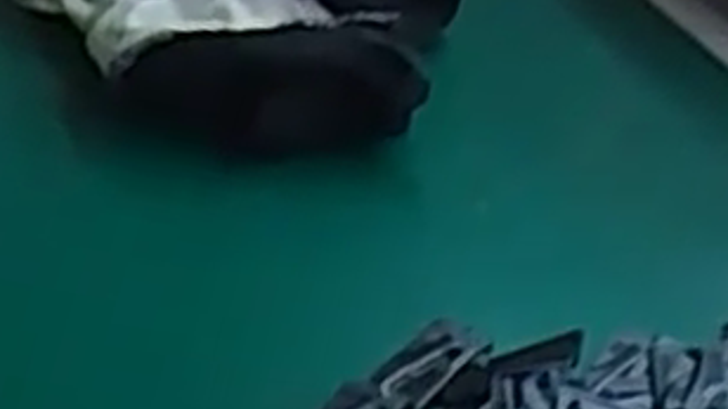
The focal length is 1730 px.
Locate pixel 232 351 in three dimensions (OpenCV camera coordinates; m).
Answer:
(-0.041, 0.046, 0.538)

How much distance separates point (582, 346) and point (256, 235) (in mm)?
139

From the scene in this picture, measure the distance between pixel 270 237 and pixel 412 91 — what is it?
6.3 cm

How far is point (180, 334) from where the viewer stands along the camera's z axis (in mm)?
544

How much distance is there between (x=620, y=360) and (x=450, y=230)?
0.342 ft

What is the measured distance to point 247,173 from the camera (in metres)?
0.50

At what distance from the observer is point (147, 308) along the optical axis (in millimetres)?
544

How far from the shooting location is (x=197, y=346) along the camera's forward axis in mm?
544

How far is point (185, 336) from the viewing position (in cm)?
54.4

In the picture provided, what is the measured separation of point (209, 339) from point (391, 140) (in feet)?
0.31

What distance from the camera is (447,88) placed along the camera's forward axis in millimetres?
550

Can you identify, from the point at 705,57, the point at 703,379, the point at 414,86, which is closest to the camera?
the point at 703,379

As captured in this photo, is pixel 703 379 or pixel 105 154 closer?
pixel 703 379

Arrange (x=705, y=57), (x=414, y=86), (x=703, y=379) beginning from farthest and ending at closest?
(x=705, y=57) > (x=414, y=86) > (x=703, y=379)

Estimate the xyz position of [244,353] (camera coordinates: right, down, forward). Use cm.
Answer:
(-3.7, 4.6, 53.8)

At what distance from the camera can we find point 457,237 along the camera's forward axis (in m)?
0.49

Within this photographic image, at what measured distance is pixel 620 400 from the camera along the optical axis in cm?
38.0

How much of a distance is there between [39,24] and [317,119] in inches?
4.89

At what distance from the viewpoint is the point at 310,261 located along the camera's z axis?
1.668 ft

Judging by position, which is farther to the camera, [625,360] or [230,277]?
[230,277]

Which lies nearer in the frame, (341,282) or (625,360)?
(625,360)

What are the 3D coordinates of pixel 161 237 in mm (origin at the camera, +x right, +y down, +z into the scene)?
(-62, 10, 527)
